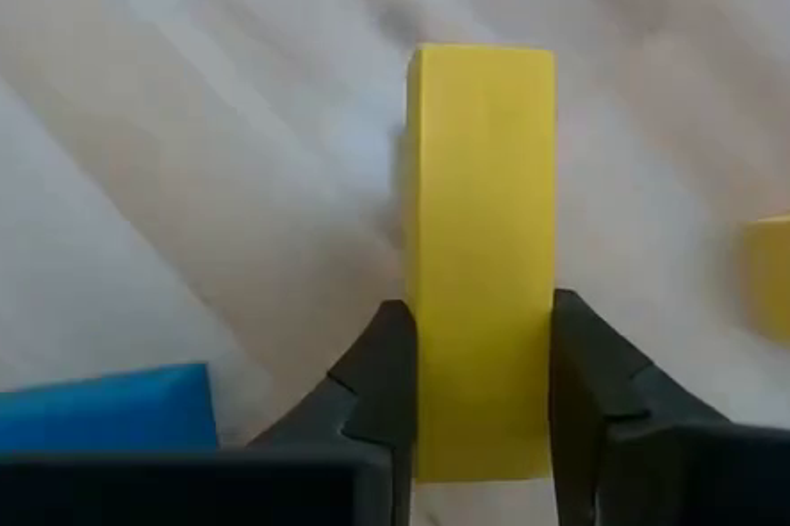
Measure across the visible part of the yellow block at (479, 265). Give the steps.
Physical size ~ 7.2 cm
Endpoints: (479, 47), (479, 478)
Apparent size = 478 - 47 = 431 px
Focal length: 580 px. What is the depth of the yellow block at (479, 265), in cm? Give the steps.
Depth = focal length * physical size / apparent size = 580 * 7.2 / 431 = 9.7 cm
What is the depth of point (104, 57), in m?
0.14
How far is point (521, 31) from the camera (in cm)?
13.9
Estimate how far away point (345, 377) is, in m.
0.07
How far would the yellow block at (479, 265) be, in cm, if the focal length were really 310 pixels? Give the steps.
Depth = focal length * physical size / apparent size = 310 * 7.2 / 431 = 5.2 cm
